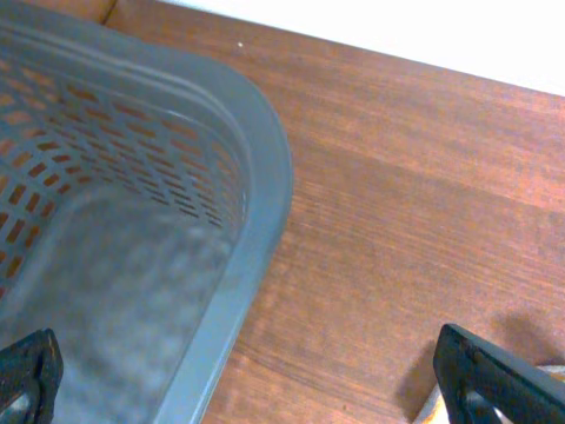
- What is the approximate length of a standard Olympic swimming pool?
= 50 metres
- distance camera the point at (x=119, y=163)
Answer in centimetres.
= 34.9
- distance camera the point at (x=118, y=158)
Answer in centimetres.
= 33.3
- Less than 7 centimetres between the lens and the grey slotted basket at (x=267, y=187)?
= No.
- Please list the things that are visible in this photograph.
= Grey basket, brown wooden surface, black gripper fingertips, partly visible light-coloured item
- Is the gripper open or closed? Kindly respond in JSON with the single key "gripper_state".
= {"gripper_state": "open"}
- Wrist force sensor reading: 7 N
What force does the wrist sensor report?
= The wrist sensor reports a force of 7 N.
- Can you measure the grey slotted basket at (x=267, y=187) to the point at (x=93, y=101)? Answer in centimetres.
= 14.7
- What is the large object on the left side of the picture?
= It is a grey plastic basket with slotted sides.
